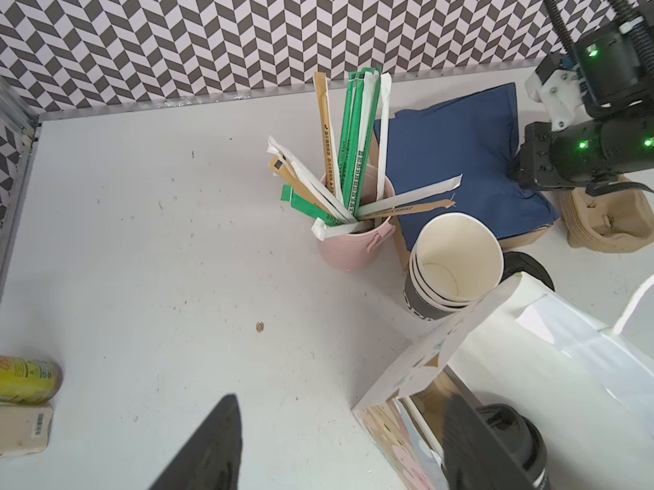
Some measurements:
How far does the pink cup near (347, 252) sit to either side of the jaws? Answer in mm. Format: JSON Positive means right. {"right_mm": 29}
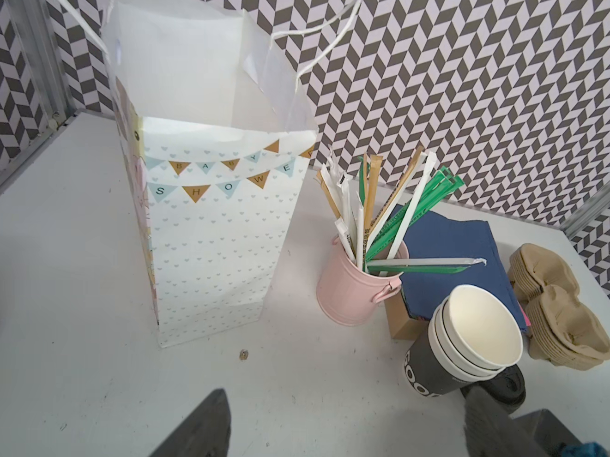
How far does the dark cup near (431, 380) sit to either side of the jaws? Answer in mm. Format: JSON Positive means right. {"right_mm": 114}
